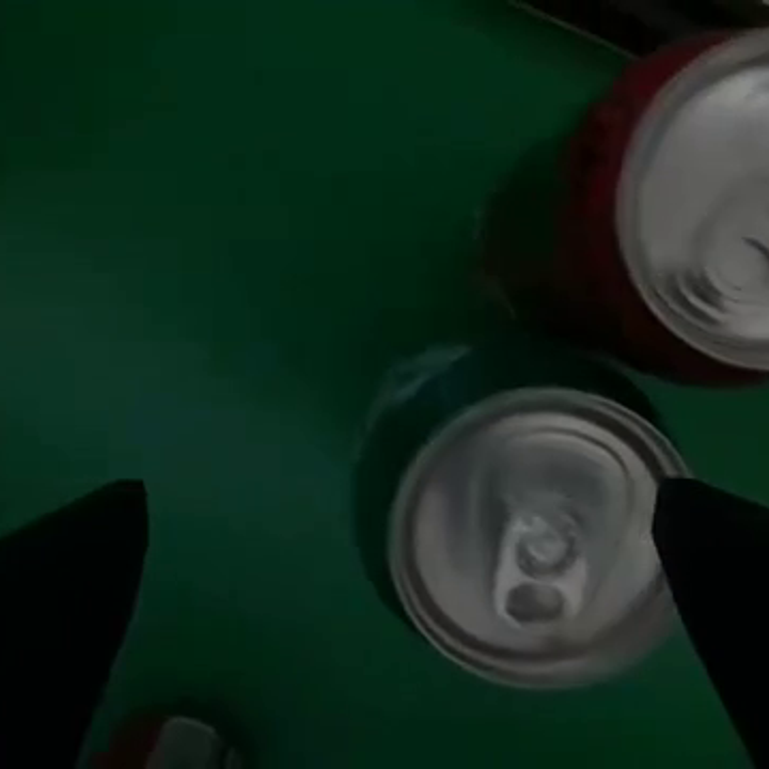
1. Which would be the incorrect pick if the instruction was 'take the one on the right in this view', the red can seen at (x=748, y=253) or the green can seen at (x=515, y=462)?
the green can
2. If the red can seen at (x=748, y=253) tows the green can seen at (x=515, y=462) behind it, which way is the pair heading in the image, right or left?
right
